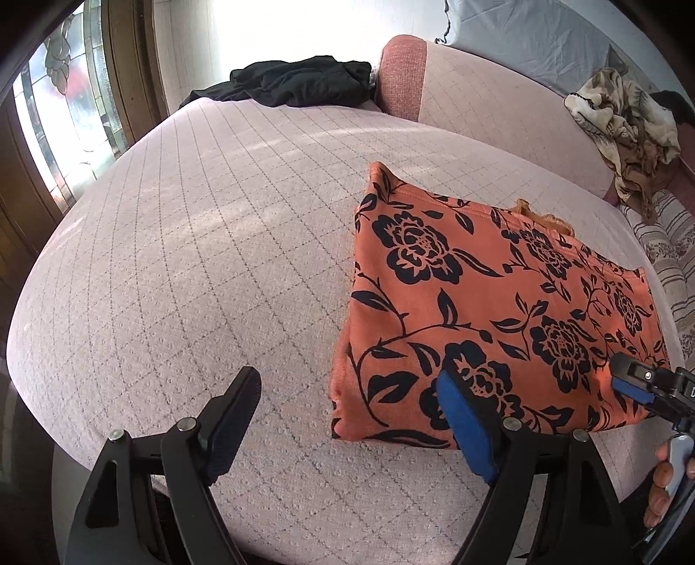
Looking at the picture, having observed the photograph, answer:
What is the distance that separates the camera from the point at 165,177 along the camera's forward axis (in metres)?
0.280

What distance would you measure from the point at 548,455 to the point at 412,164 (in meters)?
0.356

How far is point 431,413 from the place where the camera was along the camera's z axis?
4.98 inches

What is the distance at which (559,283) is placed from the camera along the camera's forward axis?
0.201 meters

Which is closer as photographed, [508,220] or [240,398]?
[240,398]

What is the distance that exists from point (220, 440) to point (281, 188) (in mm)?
256

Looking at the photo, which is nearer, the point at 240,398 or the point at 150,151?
the point at 240,398

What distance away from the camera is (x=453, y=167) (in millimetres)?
336

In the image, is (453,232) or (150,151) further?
(150,151)

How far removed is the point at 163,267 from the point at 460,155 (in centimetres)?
44.2

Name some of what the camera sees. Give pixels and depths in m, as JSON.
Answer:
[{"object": "quilted bed", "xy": [208, 244], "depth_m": 0.213}, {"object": "black clothes", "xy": [299, 81], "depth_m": 0.375}, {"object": "orange floral garment", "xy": [499, 313], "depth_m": 0.173}]

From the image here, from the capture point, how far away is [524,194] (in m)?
0.326

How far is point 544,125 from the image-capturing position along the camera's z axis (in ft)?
1.270

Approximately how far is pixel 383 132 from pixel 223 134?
0.887 ft

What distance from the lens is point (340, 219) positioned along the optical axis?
0.242 metres

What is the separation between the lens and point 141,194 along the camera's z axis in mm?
260

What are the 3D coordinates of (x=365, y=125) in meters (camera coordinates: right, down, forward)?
(0.031, -0.295, 0.392)

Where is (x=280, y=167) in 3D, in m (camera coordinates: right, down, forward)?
(-0.080, -0.155, 0.288)
